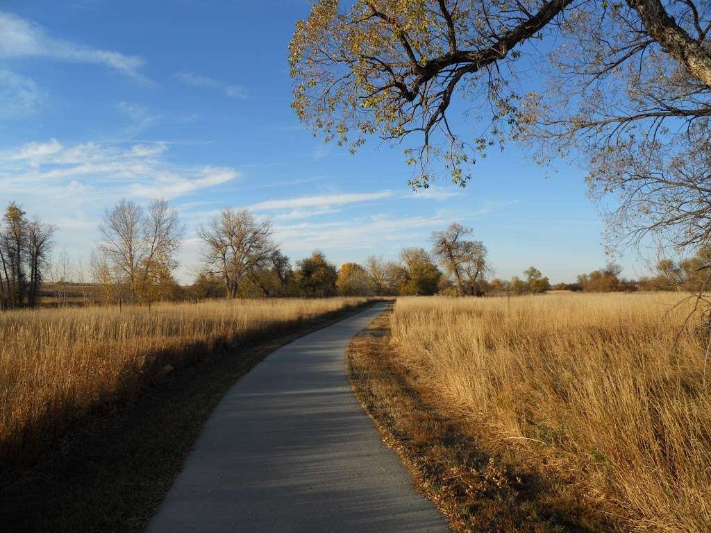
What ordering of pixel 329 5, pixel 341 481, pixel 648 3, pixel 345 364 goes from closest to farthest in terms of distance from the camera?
pixel 341 481 → pixel 648 3 → pixel 329 5 → pixel 345 364

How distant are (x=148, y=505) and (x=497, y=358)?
231 inches

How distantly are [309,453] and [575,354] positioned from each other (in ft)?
16.5

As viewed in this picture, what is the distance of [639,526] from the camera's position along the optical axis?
330cm

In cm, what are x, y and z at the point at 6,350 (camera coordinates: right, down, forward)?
(-623, 149, 746)

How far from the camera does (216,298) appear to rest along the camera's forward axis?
3988 centimetres

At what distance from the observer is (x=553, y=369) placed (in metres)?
6.90

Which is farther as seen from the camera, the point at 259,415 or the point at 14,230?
the point at 14,230

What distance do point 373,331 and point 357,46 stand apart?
16.4 m

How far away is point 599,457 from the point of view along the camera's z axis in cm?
410

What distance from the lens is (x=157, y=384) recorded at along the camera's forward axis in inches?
339

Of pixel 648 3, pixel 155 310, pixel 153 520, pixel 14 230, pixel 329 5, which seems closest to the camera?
pixel 153 520

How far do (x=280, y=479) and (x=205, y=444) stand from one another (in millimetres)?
1558

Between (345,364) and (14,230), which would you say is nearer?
(345,364)

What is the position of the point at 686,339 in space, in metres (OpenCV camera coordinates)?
(6.26, 1.39, 7.91)

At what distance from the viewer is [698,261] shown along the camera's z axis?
751cm

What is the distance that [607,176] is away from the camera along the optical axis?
24.8 ft

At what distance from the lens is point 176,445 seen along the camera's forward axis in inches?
207

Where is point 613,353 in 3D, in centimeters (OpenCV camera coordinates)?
(462, 156, 749)

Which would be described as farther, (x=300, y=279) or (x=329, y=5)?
(x=300, y=279)

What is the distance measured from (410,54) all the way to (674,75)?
15.5 ft

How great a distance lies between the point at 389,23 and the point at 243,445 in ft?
20.9

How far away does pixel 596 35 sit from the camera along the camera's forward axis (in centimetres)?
726
